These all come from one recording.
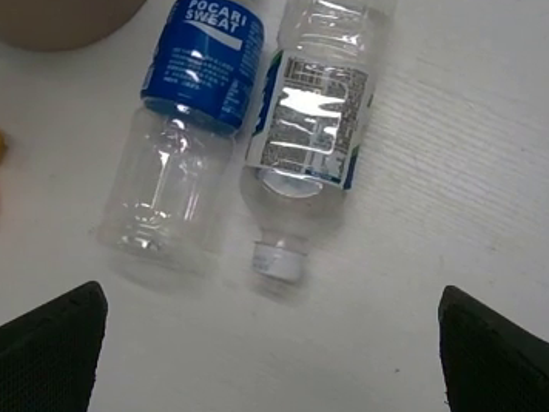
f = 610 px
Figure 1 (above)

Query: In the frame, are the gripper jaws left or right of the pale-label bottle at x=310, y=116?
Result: left
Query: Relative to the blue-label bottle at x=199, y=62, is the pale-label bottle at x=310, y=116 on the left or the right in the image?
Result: right
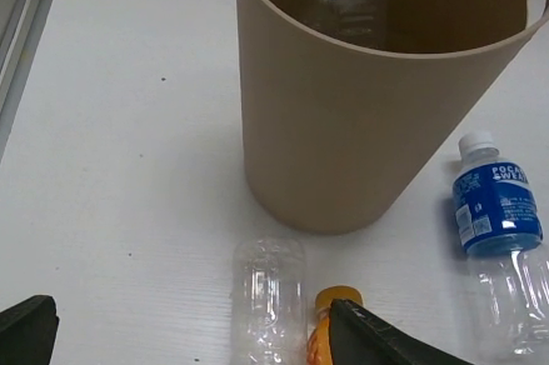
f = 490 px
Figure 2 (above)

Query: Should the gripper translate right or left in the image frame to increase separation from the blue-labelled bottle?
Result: left
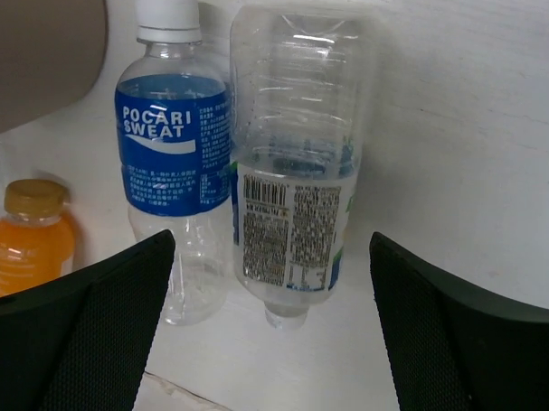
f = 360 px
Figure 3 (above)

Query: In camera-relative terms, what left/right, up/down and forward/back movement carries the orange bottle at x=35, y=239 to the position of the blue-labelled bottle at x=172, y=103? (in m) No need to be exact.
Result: right: 0.15, then up: 0.08, then back: 0.11
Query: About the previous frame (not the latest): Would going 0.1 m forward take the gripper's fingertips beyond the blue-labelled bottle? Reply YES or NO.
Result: NO
